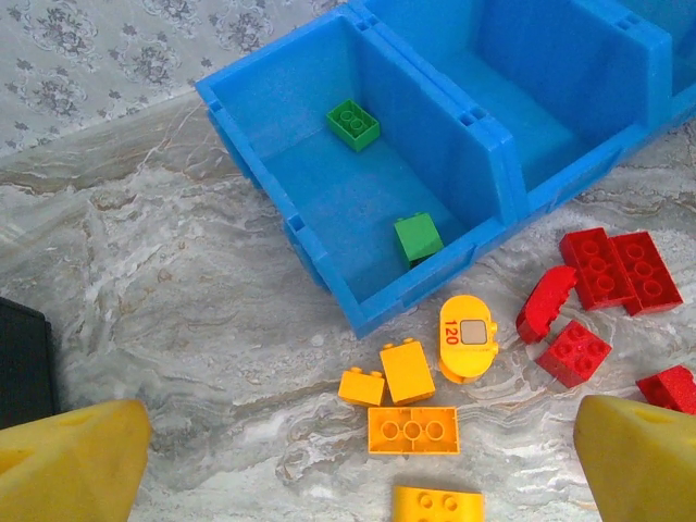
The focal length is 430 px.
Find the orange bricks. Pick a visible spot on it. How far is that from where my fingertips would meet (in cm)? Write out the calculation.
Where the fingertips would meet: at (359, 422), depth ≈ 9.3 cm
Orange bricks: at (413, 430), depth ≈ 31.1 cm
Ahead = object depth - fingertip depth = 31.1 - 9.3 = 21.8 cm
Right of the fingertips ≈ 4.3 cm
Down from the fingertips ≈ 8.8 cm
Total distance = sqrt(ahead^2 + right^2 + down^2) = sqrt(21.8^2 + 4.3^2 + 8.8^2) = 23.9 cm
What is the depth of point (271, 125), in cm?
41.8
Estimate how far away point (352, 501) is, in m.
0.310
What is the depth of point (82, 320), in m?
0.400
